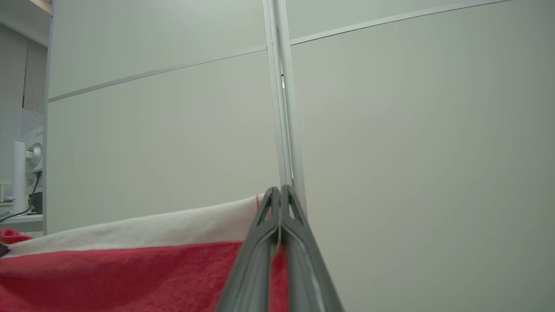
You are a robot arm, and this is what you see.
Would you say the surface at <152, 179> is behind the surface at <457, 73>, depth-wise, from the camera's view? Yes.
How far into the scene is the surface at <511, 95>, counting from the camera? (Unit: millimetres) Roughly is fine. About 526 millimeters.
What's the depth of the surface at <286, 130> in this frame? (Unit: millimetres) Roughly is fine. About 657 millimeters.
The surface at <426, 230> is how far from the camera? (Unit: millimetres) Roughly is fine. About 559 millimeters.
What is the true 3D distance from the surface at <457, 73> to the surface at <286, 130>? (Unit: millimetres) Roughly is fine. About 488 millimeters.
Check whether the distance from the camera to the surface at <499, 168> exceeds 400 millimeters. Yes.
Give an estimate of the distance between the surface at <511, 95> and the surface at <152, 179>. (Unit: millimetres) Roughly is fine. About 1090 millimeters.
